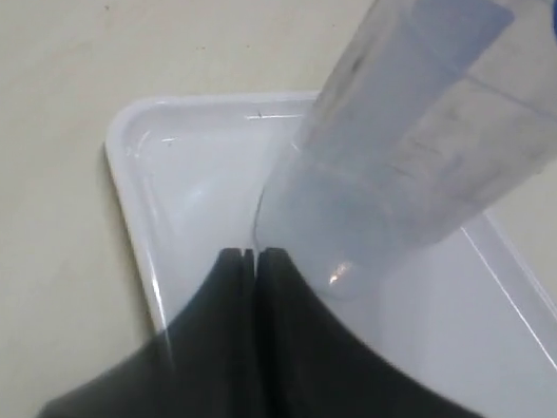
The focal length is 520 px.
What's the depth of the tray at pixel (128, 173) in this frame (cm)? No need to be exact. 22 centimeters.
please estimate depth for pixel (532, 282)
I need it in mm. 280 millimeters.
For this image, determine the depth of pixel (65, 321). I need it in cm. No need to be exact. 18 centimeters.
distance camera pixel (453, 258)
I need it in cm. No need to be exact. 27 centimeters.
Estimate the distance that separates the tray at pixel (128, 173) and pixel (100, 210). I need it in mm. 21 millimeters.
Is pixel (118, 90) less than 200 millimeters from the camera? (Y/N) N.
